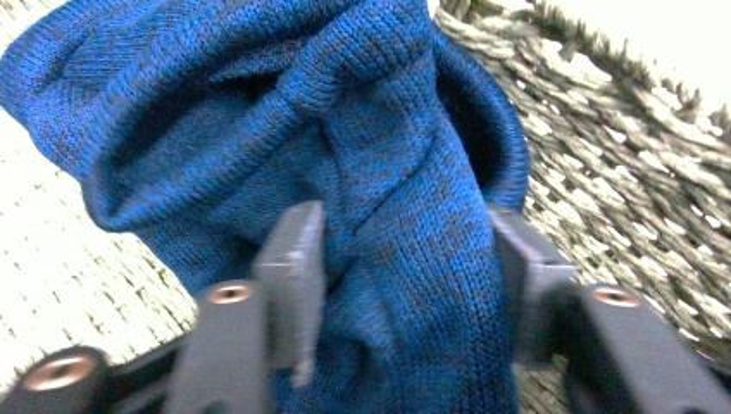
The blue knit cloth located at (345, 130) has a depth from the camera of 86 millimeters.
Between the spot at (476, 200) and the spot at (212, 232), the nearer to the camera turns out to be the spot at (476, 200).
The vector from the blue knit cloth located at (345, 130) to the spot at (656, 204) has a length of 83 millimeters.
Of the spot at (142, 316) and the spot at (712, 57), nearest the camera position is the spot at (142, 316).
